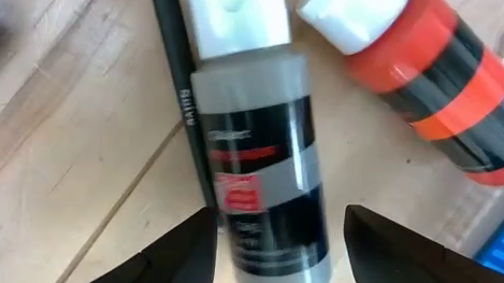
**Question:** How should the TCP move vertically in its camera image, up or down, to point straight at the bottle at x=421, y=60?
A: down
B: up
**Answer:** B: up

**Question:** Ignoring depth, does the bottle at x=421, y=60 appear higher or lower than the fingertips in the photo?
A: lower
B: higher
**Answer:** B: higher

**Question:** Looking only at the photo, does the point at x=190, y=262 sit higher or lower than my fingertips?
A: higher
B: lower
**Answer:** B: lower

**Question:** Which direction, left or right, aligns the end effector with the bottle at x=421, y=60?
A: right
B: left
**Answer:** A: right

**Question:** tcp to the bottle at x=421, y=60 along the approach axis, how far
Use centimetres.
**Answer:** 1.0 centimeters.

